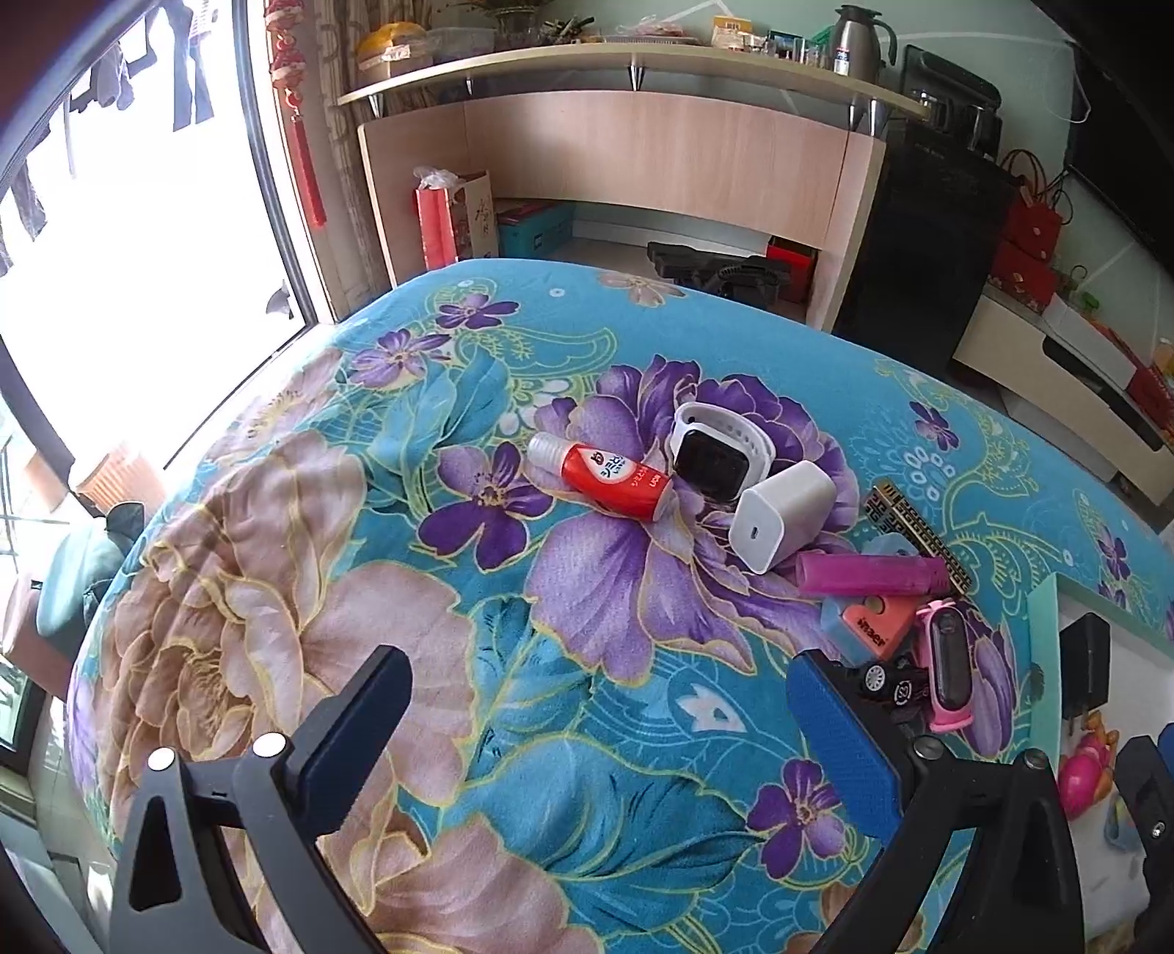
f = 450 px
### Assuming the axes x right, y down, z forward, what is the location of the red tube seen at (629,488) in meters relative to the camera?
(0.016, -0.014, 0.211)

